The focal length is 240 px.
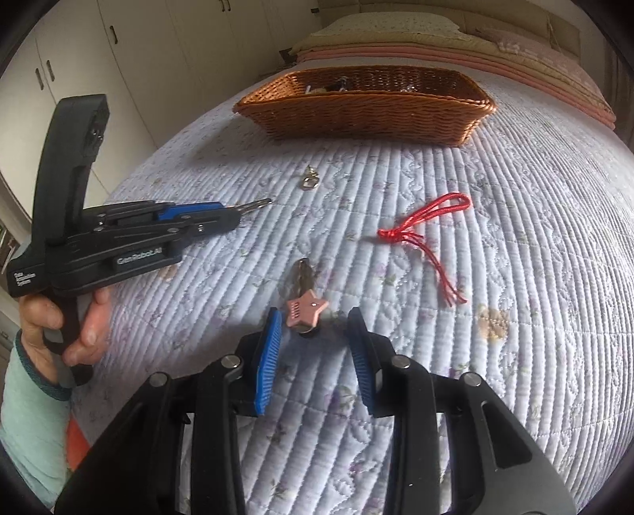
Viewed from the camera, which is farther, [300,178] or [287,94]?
[287,94]

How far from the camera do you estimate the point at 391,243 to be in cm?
15.4

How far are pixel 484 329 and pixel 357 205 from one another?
0.410ft

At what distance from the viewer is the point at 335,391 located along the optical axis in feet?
0.35

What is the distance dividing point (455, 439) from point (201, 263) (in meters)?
0.19

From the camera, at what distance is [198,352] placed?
0.13 meters

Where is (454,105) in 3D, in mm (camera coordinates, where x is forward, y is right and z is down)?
(155, 118, -130)

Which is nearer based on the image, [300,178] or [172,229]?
[172,229]

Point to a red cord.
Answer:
[391,234]

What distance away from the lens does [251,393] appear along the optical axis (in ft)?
0.21

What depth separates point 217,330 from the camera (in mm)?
139

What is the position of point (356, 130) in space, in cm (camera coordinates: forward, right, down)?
(23.7, 4.3, -13.8)

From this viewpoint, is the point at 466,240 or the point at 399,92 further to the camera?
the point at 399,92

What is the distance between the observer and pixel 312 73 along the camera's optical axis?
31.3 centimetres

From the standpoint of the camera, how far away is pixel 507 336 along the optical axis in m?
0.10

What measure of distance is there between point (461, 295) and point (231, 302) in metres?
0.14

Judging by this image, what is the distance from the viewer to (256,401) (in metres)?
0.06

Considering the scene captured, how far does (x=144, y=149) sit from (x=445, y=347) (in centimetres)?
135.4
